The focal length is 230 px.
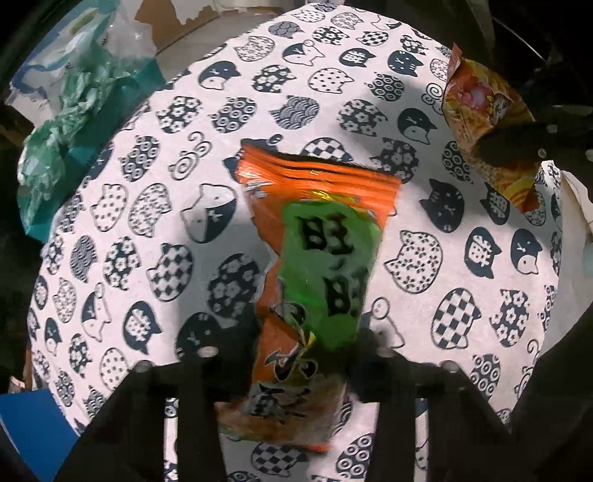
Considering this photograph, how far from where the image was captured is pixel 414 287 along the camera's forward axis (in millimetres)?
125

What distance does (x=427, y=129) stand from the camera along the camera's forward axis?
0.483 ft

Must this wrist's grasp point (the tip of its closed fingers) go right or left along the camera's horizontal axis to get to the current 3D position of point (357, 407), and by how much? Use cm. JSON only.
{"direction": "right", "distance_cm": 3.8}

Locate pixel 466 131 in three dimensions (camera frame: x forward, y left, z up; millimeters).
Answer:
(75, -83, 58)

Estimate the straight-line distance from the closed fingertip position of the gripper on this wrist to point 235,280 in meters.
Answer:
0.040

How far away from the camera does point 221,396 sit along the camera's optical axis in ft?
0.209

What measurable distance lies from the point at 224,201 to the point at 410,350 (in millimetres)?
153

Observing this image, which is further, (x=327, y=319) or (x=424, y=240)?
(x=424, y=240)

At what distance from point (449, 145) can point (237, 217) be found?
18.0cm

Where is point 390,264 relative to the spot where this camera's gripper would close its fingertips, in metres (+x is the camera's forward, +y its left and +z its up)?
(0.001, -0.059, 0.026)

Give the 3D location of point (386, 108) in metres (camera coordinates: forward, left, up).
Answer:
(0.154, -0.077, 0.120)

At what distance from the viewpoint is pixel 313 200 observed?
94 millimetres

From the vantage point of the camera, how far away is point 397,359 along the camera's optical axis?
0.072 metres

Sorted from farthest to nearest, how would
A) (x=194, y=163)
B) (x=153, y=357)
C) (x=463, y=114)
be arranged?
1. (x=194, y=163)
2. (x=153, y=357)
3. (x=463, y=114)

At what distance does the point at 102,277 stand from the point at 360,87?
10.69 inches

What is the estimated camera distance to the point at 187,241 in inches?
5.56

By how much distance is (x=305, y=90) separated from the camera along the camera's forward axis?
161 millimetres

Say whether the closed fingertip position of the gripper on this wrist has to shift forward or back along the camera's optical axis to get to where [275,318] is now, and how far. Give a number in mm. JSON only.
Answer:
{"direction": "back", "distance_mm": 51}

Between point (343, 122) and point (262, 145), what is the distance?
0.066 m

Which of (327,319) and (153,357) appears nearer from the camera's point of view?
(327,319)

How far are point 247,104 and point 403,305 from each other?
0.192 meters

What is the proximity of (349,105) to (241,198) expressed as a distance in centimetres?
11.8

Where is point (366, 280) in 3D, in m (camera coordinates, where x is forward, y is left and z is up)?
(0.085, -0.028, -0.012)

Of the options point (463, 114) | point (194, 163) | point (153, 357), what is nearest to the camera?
point (463, 114)

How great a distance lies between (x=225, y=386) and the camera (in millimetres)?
65

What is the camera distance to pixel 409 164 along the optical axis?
0.472 ft

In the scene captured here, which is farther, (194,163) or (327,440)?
(194,163)
